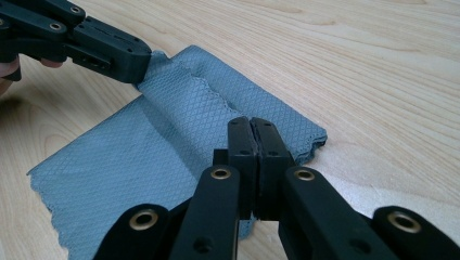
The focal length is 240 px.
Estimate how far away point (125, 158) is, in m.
0.150
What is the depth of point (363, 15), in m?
0.199
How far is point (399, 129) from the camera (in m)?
0.135
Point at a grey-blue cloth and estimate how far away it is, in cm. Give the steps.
Position in the image: (135, 163)
Opposite edges: (39, 192), (265, 91)
Apparent size = √((265 - 39)² + (192 - 91)²) = 248 px
Physical size ≈ 15.1 cm
Depth = focal length · physical size / apparent size = 240 · 15.1 / 248 = 14.6 cm
